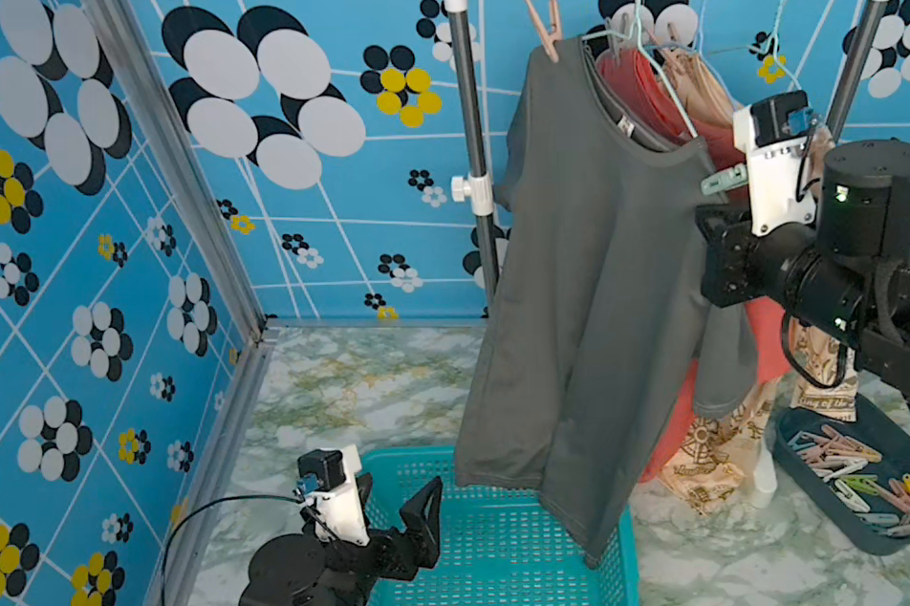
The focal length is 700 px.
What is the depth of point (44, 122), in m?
0.766
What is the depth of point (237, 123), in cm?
97.8
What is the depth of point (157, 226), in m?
0.984
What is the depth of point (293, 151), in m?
1.015
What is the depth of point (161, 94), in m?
0.930
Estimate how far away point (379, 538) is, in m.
0.630
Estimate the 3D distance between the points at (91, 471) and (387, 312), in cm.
53.8
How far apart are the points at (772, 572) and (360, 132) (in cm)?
82.9
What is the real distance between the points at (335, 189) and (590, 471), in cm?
58.4
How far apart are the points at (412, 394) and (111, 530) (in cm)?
45.0
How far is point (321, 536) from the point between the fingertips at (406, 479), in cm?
10.6
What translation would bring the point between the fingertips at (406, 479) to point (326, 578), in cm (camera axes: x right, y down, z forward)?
-2.2, 4.9, -19.7
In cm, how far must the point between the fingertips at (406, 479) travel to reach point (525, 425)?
23.2
